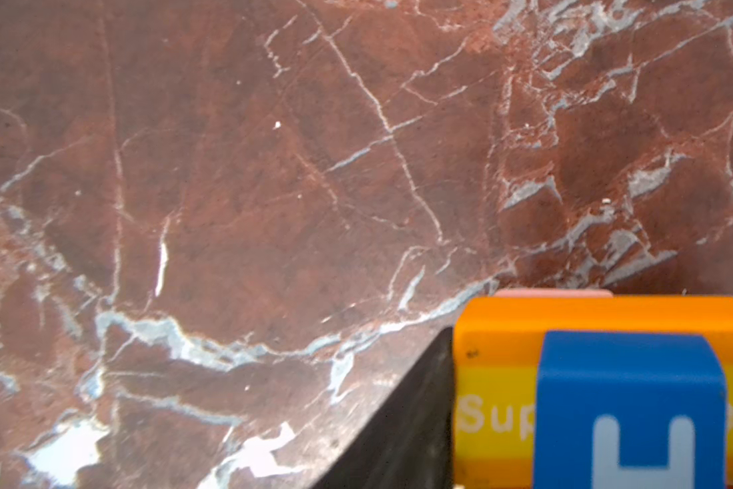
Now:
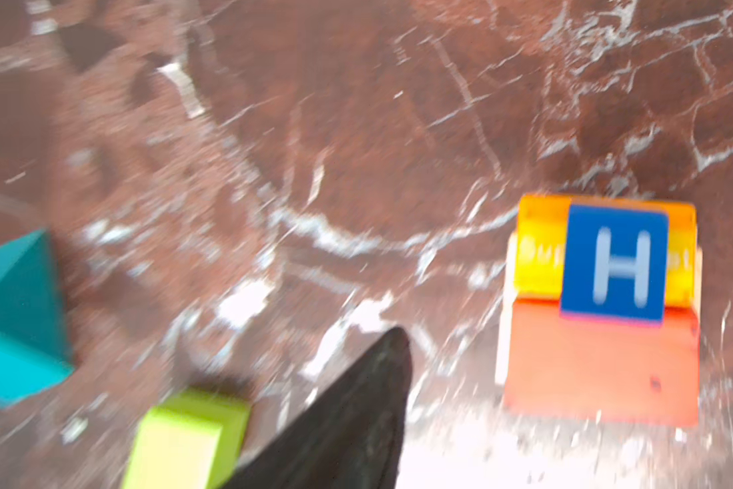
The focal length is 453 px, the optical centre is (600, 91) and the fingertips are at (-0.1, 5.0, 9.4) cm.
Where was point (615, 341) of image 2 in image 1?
out of view
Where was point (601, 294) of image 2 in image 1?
out of view
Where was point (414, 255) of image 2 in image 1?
[323, 364]
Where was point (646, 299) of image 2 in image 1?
out of view
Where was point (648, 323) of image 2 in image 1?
out of view
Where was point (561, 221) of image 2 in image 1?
[528, 365]
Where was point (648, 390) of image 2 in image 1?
out of view
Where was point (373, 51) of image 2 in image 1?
[232, 59]
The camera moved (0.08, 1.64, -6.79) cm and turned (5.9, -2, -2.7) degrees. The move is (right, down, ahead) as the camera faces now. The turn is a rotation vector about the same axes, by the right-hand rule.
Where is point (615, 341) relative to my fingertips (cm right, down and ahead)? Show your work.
Same point in image 1: out of view, so can't triangulate
Estimated depth ~ 14.0 cm
Right of the camera ~ 0.5 cm
Down from the camera ~ 7.2 cm
Offset = (right, down, depth) - fingertips = (0.5, 7.2, 14.0) - (-0.1, 5.0, 9.4) = (0.6, 2.2, 4.6) cm
Between the fingers? no
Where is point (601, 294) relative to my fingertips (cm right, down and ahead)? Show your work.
Same point in image 1: out of view, so can't triangulate
Estimated depth ~ 12.8 cm
Right of the camera ~ 0.0 cm
Down from the camera ~ 5.4 cm
Offset = (right, down, depth) - fingertips = (0.0, 5.4, 12.8) - (-0.1, 5.0, 9.4) = (0.1, 0.4, 3.4) cm
Between the fingers? no
